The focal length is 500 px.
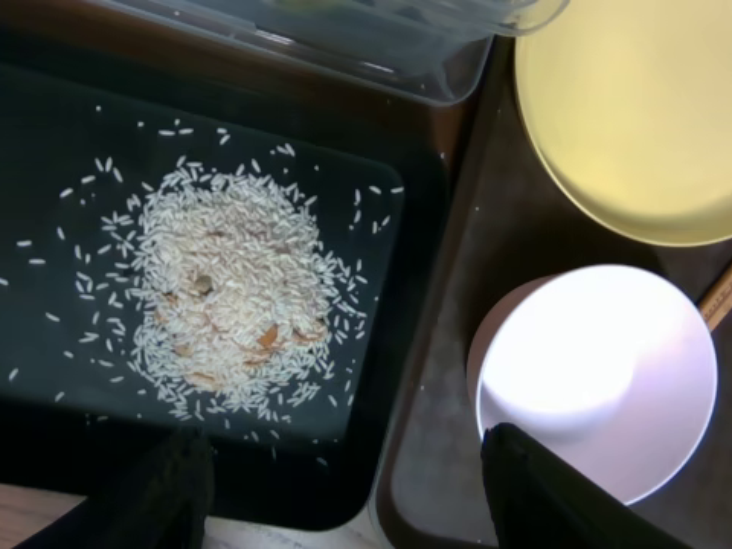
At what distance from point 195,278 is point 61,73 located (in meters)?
0.11

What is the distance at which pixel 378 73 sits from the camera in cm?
24.3

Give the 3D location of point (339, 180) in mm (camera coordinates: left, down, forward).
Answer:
(14, -47, 249)

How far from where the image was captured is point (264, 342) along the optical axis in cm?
24.9

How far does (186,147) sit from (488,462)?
0.671 feet

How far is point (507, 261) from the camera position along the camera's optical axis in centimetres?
26.9

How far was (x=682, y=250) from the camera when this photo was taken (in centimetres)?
28.3

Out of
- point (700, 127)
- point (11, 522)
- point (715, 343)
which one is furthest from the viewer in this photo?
point (715, 343)

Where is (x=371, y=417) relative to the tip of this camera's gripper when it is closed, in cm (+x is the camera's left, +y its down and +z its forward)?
(-0.8, 4.1, 16.5)

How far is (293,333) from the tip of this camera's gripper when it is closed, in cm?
15.9

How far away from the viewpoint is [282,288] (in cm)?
24.4

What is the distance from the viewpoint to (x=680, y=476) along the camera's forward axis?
0.30m

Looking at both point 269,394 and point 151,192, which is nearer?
point 151,192

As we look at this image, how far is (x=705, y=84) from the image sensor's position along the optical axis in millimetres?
271

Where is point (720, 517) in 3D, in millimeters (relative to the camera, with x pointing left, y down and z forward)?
(-217, 149, 310)

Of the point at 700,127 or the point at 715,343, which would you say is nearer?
the point at 700,127

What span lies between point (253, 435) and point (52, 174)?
16.3 cm

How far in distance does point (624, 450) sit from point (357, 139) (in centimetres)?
22.0

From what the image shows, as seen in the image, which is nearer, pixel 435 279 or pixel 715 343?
pixel 435 279

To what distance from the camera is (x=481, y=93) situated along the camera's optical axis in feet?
0.83

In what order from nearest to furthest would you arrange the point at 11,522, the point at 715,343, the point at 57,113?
the point at 57,113
the point at 11,522
the point at 715,343

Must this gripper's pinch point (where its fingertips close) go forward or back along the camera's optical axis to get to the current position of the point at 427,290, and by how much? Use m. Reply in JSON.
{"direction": "forward", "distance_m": 0.146}

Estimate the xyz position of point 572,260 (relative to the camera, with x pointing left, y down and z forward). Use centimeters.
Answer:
(-11.2, -0.8, 27.4)

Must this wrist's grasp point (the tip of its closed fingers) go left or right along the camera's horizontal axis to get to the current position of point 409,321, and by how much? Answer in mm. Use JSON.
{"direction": "right", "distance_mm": 26}

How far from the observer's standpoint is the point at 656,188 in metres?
0.27

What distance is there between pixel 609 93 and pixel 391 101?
11.6 cm

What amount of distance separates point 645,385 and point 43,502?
325 mm
